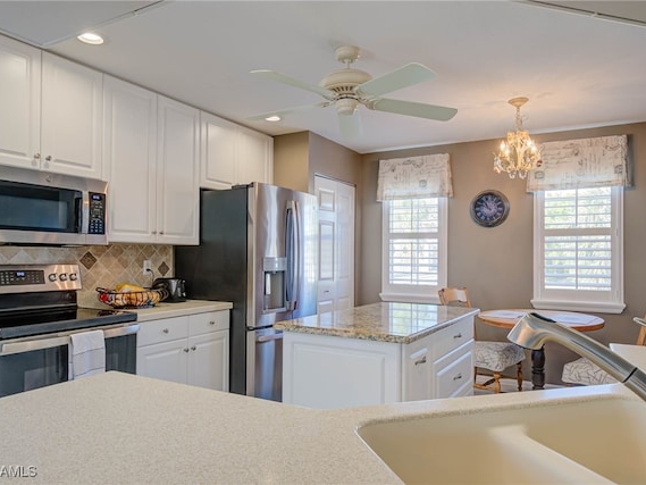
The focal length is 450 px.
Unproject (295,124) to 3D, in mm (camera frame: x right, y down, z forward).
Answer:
(-240, -1039, 3950)

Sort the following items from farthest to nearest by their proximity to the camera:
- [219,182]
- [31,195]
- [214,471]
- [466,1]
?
[219,182]
[31,195]
[466,1]
[214,471]

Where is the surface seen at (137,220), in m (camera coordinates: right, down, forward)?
(-1.27, -0.15, 3.07)

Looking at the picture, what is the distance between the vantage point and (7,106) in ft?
7.76

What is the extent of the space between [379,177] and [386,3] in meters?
2.96

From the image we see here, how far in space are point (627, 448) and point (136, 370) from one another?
2.41 meters

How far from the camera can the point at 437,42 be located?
7.96 feet

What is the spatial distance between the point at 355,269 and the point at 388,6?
3307mm

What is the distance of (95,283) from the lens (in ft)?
10.1

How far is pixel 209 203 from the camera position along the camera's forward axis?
11.6 ft

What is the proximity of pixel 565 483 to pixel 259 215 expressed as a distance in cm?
274

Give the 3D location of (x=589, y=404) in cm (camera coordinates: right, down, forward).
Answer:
(66, 40, 112)

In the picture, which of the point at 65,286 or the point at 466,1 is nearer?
the point at 466,1

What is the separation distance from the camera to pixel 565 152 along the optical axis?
159 inches

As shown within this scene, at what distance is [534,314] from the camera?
27.5 inches

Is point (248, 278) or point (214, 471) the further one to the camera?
point (248, 278)

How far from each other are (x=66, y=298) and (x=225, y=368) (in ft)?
3.87

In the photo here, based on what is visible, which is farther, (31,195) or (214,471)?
(31,195)

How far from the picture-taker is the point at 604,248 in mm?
3939

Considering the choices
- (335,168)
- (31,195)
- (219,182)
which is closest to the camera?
(31,195)

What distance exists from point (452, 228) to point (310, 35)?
112 inches

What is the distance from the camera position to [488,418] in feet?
3.35

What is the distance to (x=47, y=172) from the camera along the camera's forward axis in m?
2.51
